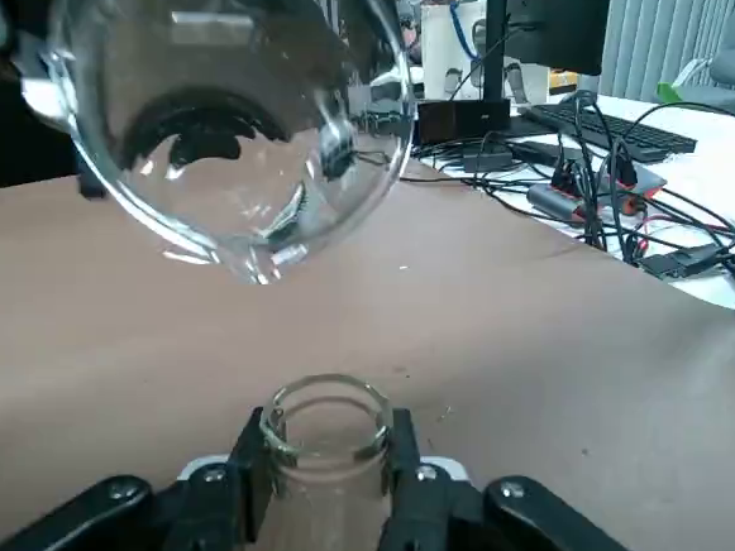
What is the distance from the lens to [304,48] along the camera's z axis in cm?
24.5

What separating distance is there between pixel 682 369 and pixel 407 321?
230mm

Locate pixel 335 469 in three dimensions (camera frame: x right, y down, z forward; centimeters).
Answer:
(-0.9, 5.5, 13.9)

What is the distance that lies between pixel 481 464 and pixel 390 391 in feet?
0.311

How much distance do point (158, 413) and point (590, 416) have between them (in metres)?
0.330

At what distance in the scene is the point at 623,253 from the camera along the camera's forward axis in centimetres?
56.1

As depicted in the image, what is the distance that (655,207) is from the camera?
0.646 meters

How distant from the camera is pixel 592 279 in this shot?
51.9 cm

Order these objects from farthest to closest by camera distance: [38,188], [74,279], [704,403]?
[38,188] > [74,279] > [704,403]

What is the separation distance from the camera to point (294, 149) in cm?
25.2

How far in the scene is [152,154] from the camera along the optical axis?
0.794 ft

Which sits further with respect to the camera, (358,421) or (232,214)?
(232,214)

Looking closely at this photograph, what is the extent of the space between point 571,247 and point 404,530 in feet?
1.841

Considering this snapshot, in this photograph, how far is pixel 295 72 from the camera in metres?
0.247

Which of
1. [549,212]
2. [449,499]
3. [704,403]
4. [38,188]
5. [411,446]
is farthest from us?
[38,188]

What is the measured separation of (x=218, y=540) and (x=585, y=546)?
6.7 cm

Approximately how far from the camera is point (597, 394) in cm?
37.4

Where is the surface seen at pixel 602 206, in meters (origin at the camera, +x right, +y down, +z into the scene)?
(0.317, -0.093, 0.660)

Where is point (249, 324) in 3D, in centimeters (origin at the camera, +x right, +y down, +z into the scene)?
(-11.9, 4.9, 49.6)

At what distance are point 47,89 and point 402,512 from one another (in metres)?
0.224

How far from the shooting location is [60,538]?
9.0cm

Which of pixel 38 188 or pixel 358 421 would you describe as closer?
pixel 358 421

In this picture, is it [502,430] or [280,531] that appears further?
[502,430]
